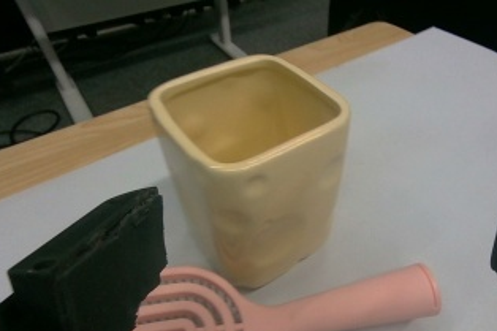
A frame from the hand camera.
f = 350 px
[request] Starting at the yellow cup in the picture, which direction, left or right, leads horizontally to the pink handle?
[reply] right
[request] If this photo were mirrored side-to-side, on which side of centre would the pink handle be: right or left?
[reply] left
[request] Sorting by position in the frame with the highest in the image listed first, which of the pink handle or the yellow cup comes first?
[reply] the yellow cup
